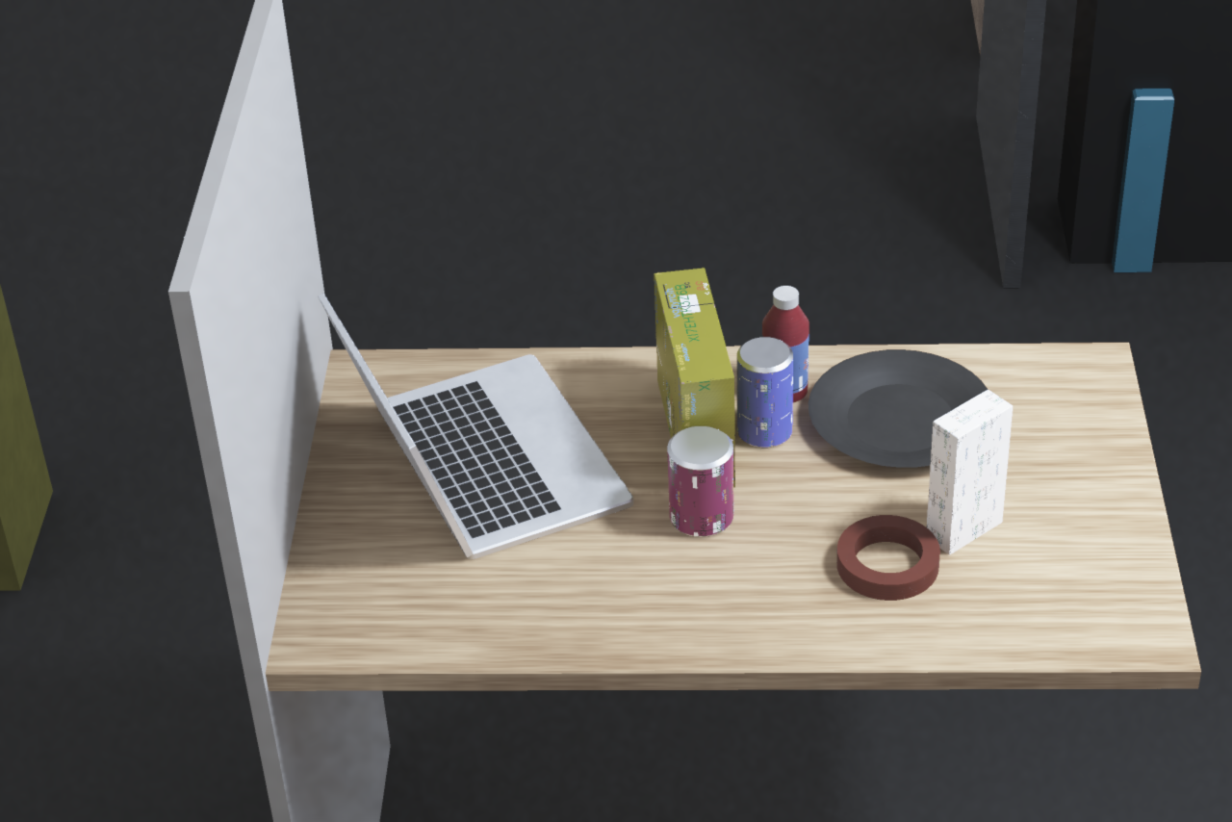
Q: distance from camera to the can at pixel (764, 392)?
A: ~274 centimeters
Q: What's the camera depth reading for the box at pixel (692, 355)?
A: ~267 centimeters
Q: Which one is farther, camera-wise: the spot at (1059, 33) or the spot at (278, 214)?
A: The spot at (1059, 33)
Q: What's the 3D distance the can at pixel (764, 392) to the spot at (423, 143)?
A: ~211 centimeters
Q: Estimate the camera's range to the spot at (876, 79).
A: ~483 centimeters
Q: Is the spot at (423, 143) further away from the camera than the spot at (549, 507)? True or false?
A: True
